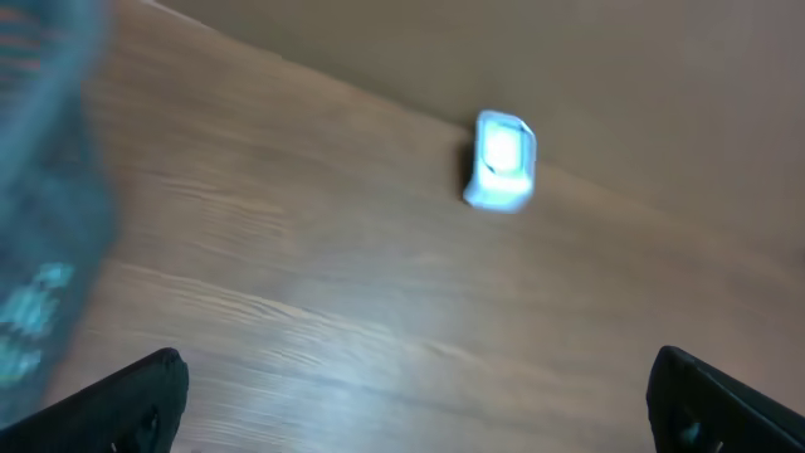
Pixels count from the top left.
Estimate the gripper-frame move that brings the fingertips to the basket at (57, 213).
Left: 247 millimeters, down: 45 millimeters, forward: 191 millimeters

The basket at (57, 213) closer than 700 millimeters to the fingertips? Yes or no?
Yes

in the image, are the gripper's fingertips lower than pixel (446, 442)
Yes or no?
No

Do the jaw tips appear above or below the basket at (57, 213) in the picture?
Below

